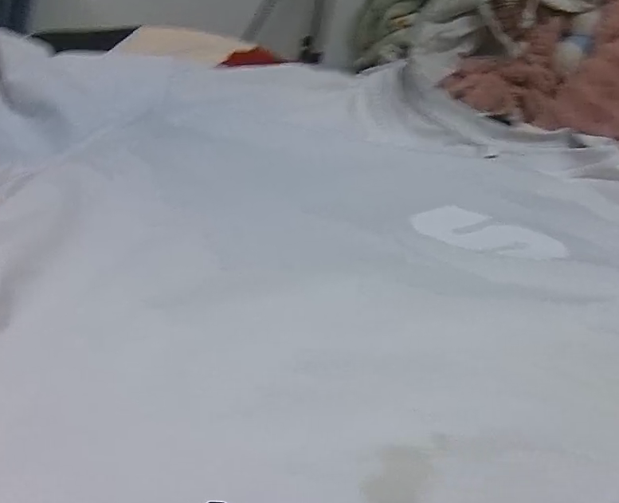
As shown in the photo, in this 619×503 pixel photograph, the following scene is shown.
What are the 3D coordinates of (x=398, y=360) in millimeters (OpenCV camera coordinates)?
(35, 43, 229)

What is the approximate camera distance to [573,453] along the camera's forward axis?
0.20 m

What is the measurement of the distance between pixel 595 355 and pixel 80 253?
243mm

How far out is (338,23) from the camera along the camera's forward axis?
1.45 meters

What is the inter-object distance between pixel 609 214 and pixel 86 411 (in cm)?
41.9

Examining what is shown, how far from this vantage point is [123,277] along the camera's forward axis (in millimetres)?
241

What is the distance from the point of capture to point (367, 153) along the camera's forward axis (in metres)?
0.41

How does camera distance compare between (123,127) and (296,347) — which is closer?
(296,347)

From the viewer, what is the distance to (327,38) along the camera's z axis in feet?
4.66

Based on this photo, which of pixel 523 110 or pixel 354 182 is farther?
pixel 523 110

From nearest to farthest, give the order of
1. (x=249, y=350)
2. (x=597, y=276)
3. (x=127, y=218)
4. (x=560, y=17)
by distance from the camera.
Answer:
(x=249, y=350), (x=127, y=218), (x=597, y=276), (x=560, y=17)

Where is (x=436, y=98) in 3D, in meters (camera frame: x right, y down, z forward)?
(0.106, -0.138, 0.505)

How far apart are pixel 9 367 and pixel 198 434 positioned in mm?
75

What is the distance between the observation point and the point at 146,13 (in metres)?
1.56

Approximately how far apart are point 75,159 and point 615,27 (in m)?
1.02

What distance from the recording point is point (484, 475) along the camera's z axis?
0.18 meters

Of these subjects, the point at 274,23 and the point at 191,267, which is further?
the point at 274,23

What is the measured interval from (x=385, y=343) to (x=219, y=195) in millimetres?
129

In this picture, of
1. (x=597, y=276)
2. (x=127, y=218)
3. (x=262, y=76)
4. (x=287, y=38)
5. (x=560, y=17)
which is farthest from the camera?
(x=287, y=38)

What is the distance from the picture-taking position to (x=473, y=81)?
1.11 m

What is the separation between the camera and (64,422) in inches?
6.87

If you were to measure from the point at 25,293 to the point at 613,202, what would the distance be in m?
0.45

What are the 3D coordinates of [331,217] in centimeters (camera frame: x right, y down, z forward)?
(1.1, -1.8, 32.1)
